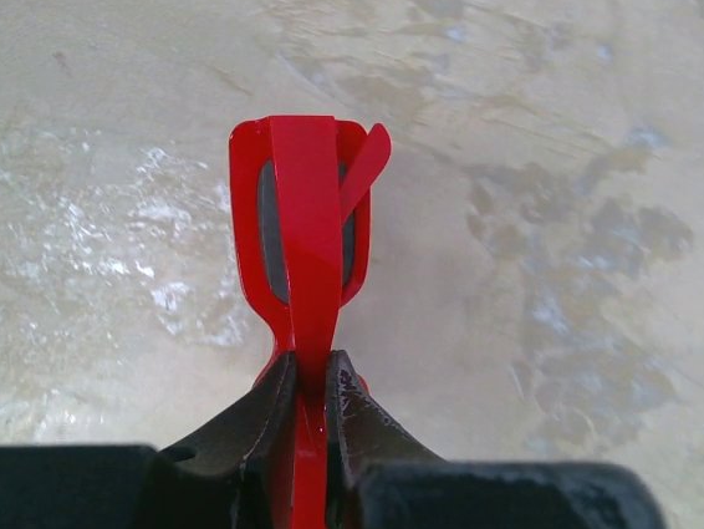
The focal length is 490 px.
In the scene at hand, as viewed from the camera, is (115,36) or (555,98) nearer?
(115,36)

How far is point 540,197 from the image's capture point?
24.4 cm

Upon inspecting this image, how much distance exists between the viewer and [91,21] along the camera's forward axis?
0.206 meters

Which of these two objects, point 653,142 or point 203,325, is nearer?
point 203,325

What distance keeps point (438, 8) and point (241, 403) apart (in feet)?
0.679

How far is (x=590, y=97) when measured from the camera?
0.243m

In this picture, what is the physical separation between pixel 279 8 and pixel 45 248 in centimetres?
15.0

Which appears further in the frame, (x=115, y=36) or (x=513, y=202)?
(x=513, y=202)

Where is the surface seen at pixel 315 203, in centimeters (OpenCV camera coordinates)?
(-1.0, -1.7, 13.3)

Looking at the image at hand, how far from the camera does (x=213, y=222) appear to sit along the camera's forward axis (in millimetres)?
221

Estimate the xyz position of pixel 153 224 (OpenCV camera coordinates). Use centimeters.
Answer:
(-9.0, -1.8, 21.7)

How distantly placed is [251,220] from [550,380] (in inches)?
7.36

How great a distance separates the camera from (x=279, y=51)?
0.219 m

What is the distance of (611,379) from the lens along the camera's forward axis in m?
0.260

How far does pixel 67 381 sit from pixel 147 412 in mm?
39

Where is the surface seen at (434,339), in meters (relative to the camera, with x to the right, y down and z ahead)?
(0.041, 0.037, 0.243)

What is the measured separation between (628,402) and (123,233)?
0.898ft

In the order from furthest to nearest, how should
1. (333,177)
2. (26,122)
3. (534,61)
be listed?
1. (534,61)
2. (26,122)
3. (333,177)

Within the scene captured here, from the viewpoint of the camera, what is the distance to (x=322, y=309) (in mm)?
134

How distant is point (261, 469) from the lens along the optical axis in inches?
2.44

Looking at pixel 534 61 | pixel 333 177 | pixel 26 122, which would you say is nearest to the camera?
pixel 333 177

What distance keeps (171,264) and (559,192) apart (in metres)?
0.192

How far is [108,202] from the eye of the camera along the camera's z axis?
0.701ft
